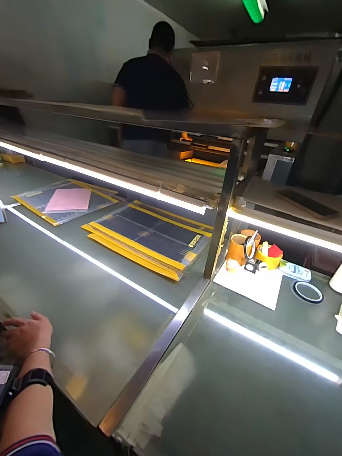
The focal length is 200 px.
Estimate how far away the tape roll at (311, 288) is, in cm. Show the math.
Edge pixels: (293, 284), (322, 301)
Physical span: about 12.2 cm
Span in the image = sqrt((322 - 293)^2 + (301 - 284)^2) = 34 px
Depth = focal length * physical span / span in the image = 200 * 12.2 / 34 = 71.8 cm
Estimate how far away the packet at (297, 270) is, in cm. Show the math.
Edge pixels: (279, 266), (311, 278)
Physical span: about 13.6 cm
Span in the image = sqrt((311 - 279)^2 + (278 - 266)^2) = 34 px
Depth = focal length * physical span / span in the image = 200 * 13.6 / 34 = 80.0 cm
